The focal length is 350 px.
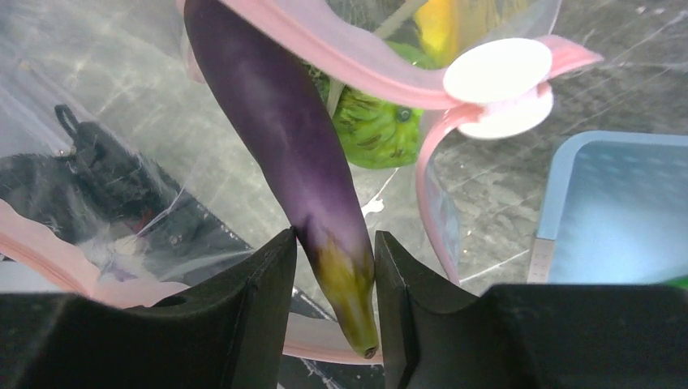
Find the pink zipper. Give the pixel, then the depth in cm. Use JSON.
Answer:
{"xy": [356, 68], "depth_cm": 10.0}

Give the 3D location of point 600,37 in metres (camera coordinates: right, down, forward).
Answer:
(0.178, -0.111, 0.248)

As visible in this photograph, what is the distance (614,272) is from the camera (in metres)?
0.272

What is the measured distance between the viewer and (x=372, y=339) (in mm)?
140

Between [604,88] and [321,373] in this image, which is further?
[321,373]

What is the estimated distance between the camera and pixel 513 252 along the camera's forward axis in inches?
11.71

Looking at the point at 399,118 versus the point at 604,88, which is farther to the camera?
the point at 604,88

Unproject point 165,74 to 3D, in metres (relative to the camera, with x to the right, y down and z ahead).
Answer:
(-0.199, -0.127, 0.377)

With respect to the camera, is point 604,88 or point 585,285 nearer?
point 585,285

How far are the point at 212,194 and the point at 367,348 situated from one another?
0.302 metres

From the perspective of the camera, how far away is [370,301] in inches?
5.47

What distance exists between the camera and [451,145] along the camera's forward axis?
0.972 ft

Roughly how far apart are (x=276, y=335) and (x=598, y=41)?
289 mm

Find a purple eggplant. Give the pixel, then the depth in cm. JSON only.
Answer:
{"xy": [275, 122], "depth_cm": 13.3}

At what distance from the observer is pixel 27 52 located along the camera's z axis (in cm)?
44.0

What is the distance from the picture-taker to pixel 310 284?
0.372 metres

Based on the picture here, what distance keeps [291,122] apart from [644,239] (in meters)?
0.282

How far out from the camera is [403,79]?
102mm

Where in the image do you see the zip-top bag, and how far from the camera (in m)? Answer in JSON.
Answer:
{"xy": [113, 98], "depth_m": 0.409}
